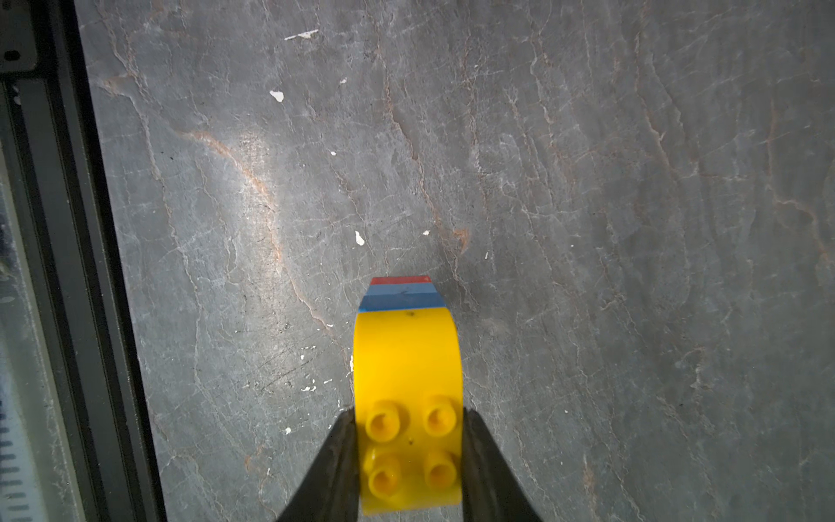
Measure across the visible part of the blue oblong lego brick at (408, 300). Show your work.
Actual size ≈ 3.1 cm
Edges: (360, 303), (441, 298)
Size in the image = √((441 − 360)² + (303 − 298)²) = 81 px
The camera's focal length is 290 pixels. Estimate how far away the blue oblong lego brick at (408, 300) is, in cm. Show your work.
Distance from the camera = focal length × actual size / size in the image = 290 × 3.1 / 81 = 11.1 cm
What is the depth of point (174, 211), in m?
0.23
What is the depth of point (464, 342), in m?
0.25
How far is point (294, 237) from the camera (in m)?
0.23
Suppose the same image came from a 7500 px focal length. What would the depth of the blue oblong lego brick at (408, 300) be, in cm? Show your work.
Distance from the camera = focal length × actual size / size in the image = 7500 × 3.1 / 81 = 287.0 cm
